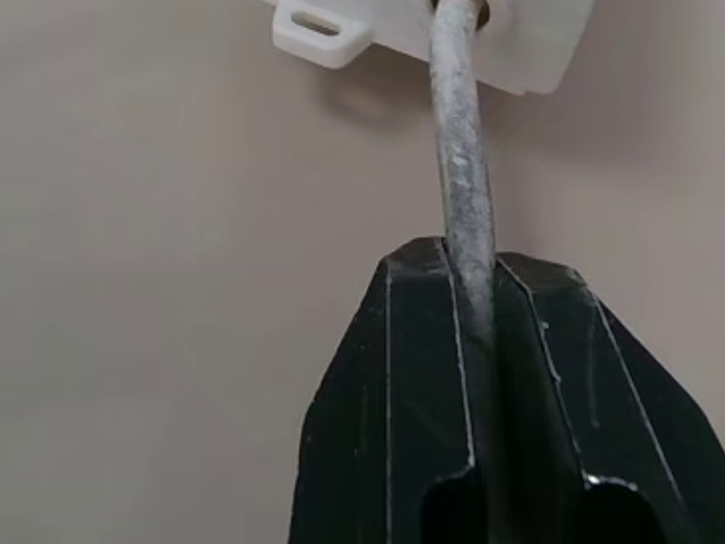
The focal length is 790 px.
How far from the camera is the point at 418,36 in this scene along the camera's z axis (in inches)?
4.68

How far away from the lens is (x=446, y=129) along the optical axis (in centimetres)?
9.9

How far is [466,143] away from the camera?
0.320 feet

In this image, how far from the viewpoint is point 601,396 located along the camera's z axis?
0.066 m

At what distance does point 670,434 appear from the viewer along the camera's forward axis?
64 mm

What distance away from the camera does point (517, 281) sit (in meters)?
0.079

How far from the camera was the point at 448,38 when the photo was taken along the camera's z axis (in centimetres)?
10.6

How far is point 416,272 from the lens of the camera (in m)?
0.081
